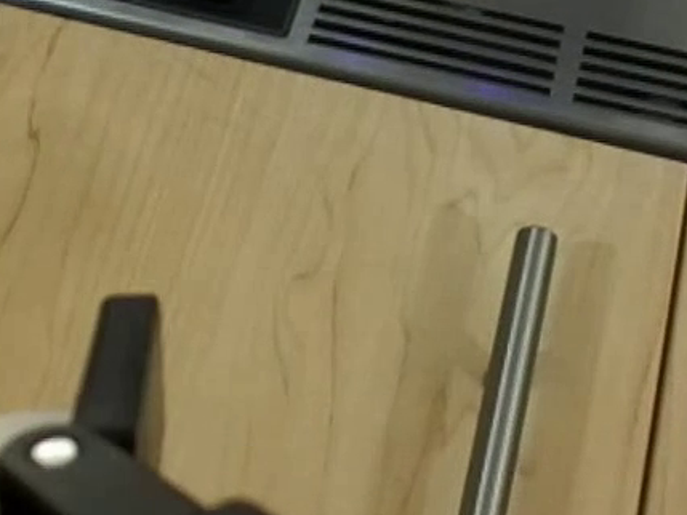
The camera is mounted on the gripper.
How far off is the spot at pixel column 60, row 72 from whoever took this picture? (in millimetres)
395 millimetres
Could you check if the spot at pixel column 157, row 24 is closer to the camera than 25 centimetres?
nope
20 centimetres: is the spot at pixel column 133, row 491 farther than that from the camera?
nope
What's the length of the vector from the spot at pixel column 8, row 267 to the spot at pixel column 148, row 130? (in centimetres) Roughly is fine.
7 centimetres
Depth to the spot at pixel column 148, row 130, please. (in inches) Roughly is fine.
15 inches
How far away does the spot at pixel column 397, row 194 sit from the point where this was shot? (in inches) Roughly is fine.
15 inches
